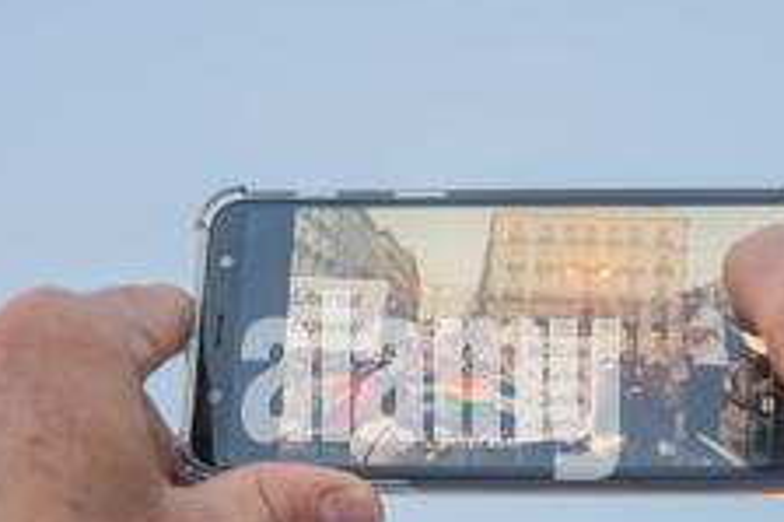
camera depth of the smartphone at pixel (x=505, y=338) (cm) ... 50.8
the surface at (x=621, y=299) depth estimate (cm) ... 50.5
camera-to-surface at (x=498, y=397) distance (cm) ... 50.3
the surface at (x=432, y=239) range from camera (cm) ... 51.1
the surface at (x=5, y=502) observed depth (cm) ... 42.9
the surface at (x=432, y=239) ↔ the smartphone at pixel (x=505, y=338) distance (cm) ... 3.0
